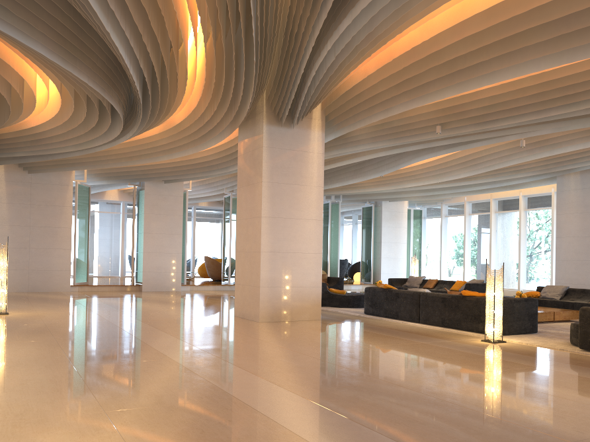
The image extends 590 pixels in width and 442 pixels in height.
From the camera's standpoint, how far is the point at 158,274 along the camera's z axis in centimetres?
1919

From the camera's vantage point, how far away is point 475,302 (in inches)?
360

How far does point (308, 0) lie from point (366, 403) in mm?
4104

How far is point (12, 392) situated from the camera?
191 inches

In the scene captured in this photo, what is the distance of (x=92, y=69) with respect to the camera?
8.34m

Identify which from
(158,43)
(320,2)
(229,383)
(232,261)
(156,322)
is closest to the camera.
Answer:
(229,383)

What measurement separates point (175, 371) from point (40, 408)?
160 centimetres

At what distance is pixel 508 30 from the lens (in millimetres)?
6745

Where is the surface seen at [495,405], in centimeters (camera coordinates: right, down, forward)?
(159, 147, 451)

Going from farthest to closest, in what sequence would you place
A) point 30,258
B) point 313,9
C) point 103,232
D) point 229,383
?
point 103,232 > point 30,258 > point 313,9 > point 229,383

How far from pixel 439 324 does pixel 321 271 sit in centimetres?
240

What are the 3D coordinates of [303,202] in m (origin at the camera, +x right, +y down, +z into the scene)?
(0.17, -0.34, 10.86)

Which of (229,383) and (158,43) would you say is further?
(158,43)

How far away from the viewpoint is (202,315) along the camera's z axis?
37.6 feet

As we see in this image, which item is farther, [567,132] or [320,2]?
[567,132]

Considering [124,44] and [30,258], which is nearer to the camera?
[124,44]

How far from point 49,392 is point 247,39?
22.2 ft

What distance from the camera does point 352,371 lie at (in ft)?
19.2

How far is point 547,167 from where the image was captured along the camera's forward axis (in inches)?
580

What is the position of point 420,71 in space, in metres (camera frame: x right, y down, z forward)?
(1.74, -2.06, 8.15)

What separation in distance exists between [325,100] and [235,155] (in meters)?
4.67

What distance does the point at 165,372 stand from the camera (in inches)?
225

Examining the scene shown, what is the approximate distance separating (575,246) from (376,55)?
9.69 metres
